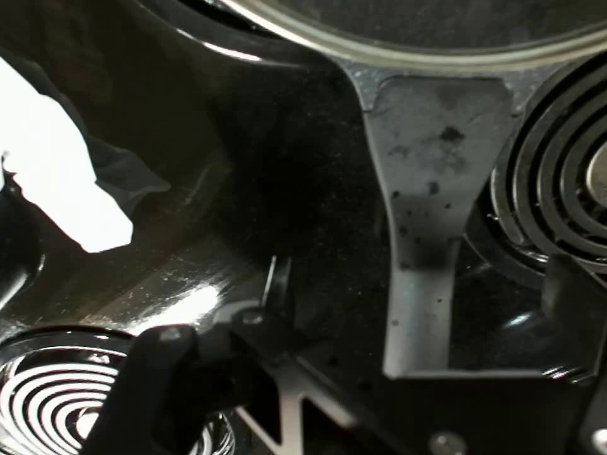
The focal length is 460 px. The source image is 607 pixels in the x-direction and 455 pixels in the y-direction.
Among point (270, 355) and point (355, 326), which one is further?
point (355, 326)

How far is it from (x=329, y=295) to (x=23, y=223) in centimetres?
20.5

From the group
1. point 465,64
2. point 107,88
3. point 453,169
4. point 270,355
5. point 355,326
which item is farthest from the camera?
point 355,326

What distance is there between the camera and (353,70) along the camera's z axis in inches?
6.23

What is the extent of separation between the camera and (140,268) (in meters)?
0.325

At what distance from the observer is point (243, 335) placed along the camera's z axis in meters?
0.110

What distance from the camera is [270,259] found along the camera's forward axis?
1.005ft

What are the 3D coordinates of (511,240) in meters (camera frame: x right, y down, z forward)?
(0.122, 0.008, 0.265)

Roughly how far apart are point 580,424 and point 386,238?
8.40 inches

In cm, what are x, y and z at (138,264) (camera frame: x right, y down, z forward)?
(-11.1, 2.5, 32.3)

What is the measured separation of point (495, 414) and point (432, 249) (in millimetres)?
111

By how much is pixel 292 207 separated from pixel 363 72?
0.435 ft

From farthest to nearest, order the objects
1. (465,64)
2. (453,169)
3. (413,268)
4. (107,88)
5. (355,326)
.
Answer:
(355,326) → (107,88) → (413,268) → (453,169) → (465,64)

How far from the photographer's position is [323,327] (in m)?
0.336

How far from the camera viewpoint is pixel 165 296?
33.7 centimetres

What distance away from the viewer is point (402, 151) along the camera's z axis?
6.75 inches

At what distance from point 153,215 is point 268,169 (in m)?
0.083

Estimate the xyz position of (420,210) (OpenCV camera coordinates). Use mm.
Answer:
(47, -7, 182)

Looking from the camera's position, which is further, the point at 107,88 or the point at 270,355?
the point at 107,88

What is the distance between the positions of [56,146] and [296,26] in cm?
18.0

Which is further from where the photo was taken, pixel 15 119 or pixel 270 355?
pixel 15 119

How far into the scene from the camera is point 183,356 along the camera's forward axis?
0.102 metres

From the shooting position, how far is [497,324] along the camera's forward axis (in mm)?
315
